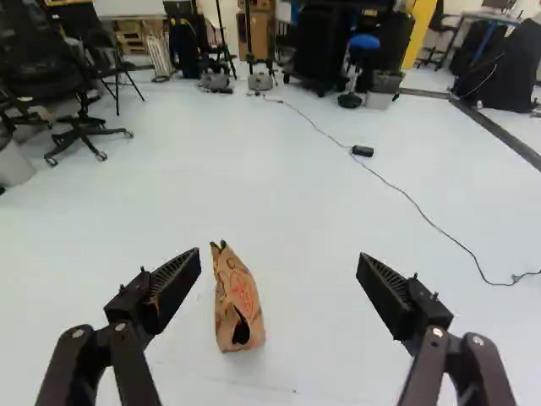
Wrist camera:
1. Work out how far pixel x=408, y=226 is from the camera's viewpoint.
1. 1.28 m
2. 0.84 m
1
2. What distance separates pixel x=233, y=238 from the camera?
1. 0.30 m
2. 0.15 m
3. 0.60 m
4. 1.20 m
4
3. Pixel x=398, y=326 vs pixel x=265, y=125: is the first one farther from the camera?
1. Yes
2. No
2
4. Determine whether pixel x=493, y=13 is positioned at a distance of less than 1.9 m from the camera.
1. No
2. Yes
1
5. How far are pixel x=493, y=13 and pixel x=478, y=66 from each other?
1. 1.43 m
2. 2.26 m
2
6. the depth at pixel x=478, y=66?
1. 1.63 m
2. 1.02 m
3. 2.60 m
4. 0.64 m
3
7. Work out how far pixel x=398, y=326 is from pixel x=484, y=362.
1. 0.11 m
2. 0.04 m
3. 0.02 m
4. 0.07 m
2
